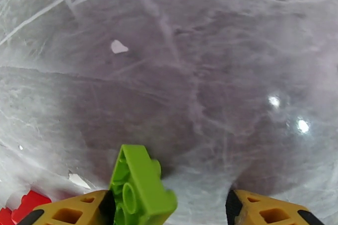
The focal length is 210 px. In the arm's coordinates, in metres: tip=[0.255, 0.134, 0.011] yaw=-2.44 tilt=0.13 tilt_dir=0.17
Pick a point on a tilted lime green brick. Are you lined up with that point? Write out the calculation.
Tilted lime green brick: pixel (139, 193)
Spot straight below the gripper: (174, 194)
Error right in the image ≈ -0.009 m
Error up in the image ≈ 0.025 m
Image right, in the arm's axes = (cos(yaw), sin(yaw)) = (cos(-2.44), sin(-2.44)) = (-0.764, -0.645)
Image up, in the arm's axes = (-sin(yaw), cos(yaw)) = (0.645, -0.764)
Move = error right * image right + error up * image up = -0.009 * (-0.764, -0.645) + 0.025 * (0.645, -0.764) = (0.023, -0.013) m
Target = tip + move = (0.255, 0.134) + (0.023, -0.013) = (0.278, 0.121) m
Length of the move = sqrt(0.023^2 + (-0.013)^2) = 0.026 m
Lined up (within 0.02 m)? 0.026 >= 0.02, so no
